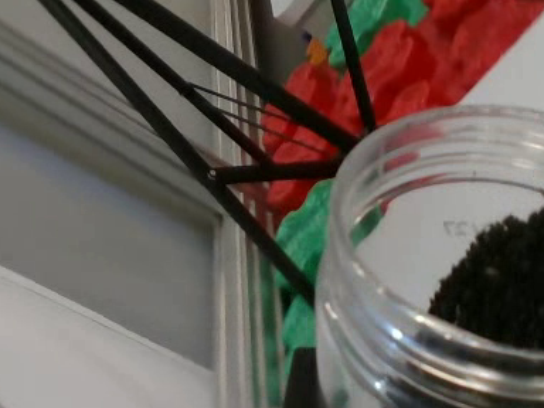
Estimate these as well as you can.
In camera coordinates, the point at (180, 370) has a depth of 0.909 meters.
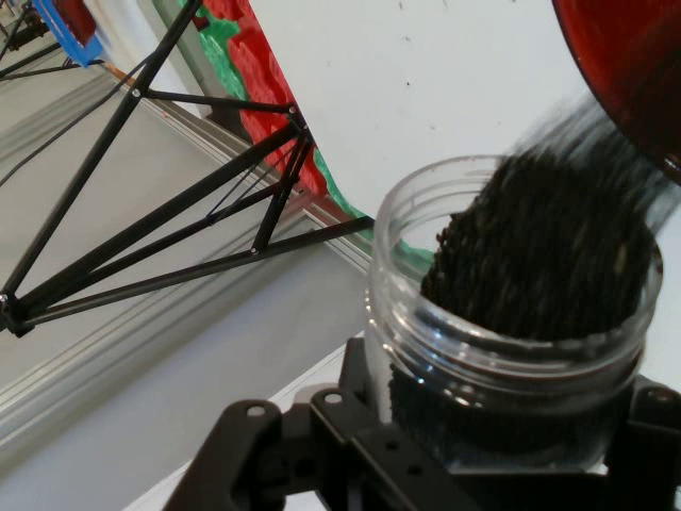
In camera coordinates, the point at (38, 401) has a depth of 1.038 meters.
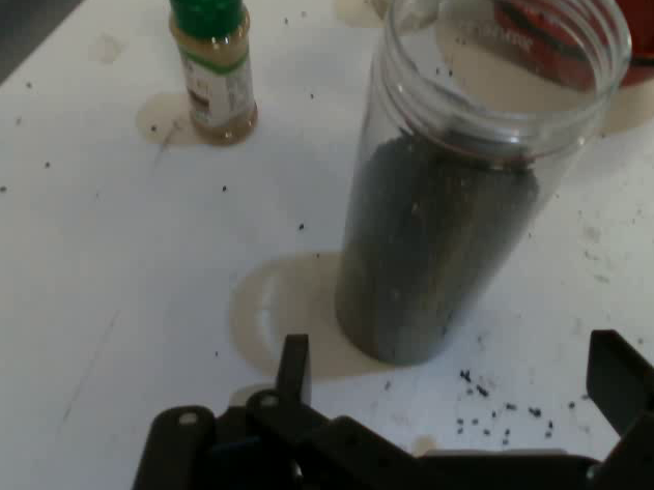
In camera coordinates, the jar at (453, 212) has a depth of 0.185 meters.
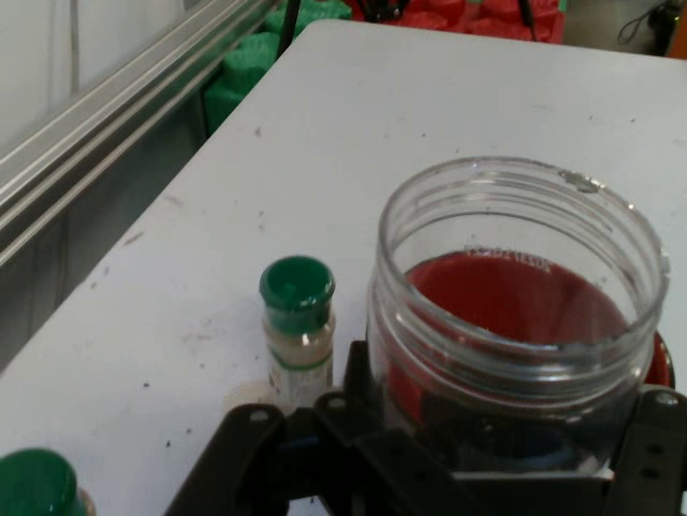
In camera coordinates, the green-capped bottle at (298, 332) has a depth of 0.327 meters.
